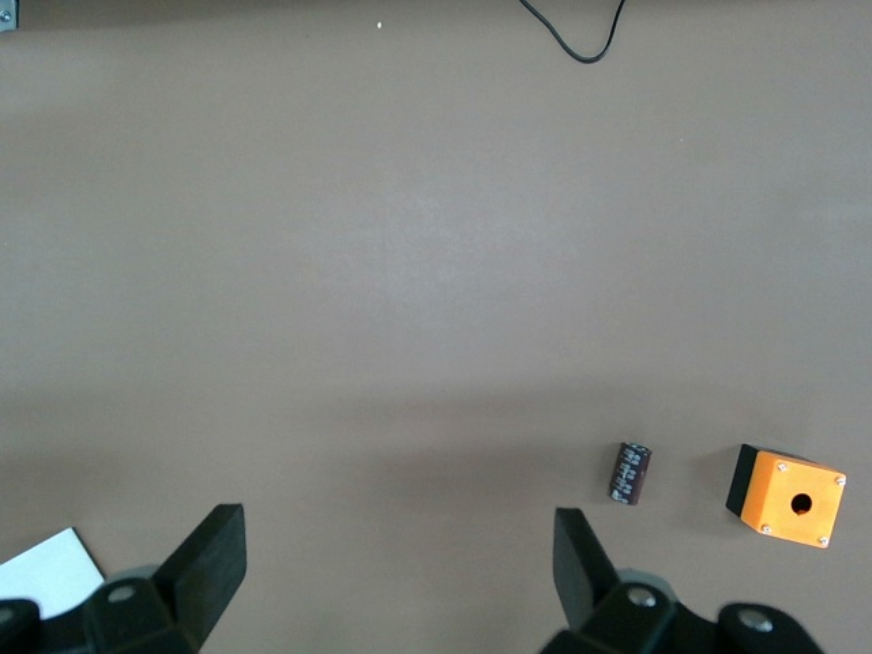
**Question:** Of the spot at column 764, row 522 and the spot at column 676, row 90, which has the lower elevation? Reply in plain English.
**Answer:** It's the spot at column 676, row 90.

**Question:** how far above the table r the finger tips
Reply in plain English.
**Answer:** I'd estimate 0.426 m.

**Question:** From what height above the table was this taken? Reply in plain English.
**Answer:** It's 0.586 m up.

